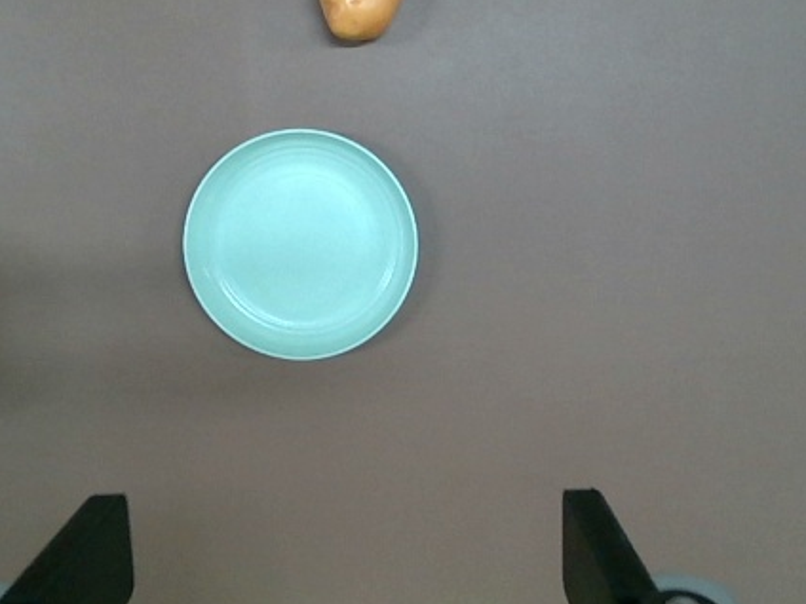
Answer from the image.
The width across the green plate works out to 19.9 cm.
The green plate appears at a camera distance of 63.7 cm.
